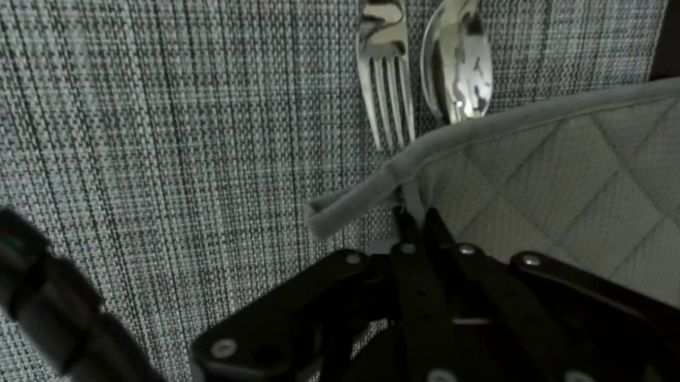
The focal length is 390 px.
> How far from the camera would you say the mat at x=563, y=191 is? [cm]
Maybe 20.1 centimeters.
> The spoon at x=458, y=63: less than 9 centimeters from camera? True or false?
false
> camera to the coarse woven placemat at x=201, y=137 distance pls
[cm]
I'd estimate 15.5 centimeters.
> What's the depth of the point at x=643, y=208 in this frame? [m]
It's roughly 0.217 meters from the lens.
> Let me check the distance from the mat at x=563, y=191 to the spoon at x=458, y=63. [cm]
Roughly 9.3 centimeters in a straight line.
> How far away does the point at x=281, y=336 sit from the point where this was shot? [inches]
About 3.5 inches from the camera.
